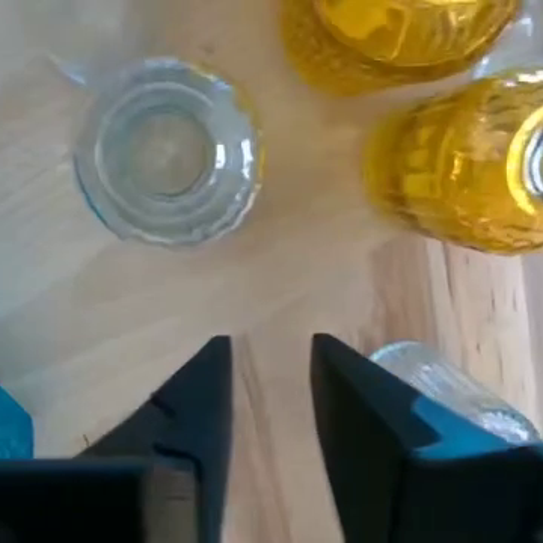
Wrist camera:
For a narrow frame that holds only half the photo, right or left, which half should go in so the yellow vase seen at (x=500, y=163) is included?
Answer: right
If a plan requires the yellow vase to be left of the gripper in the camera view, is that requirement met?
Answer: no
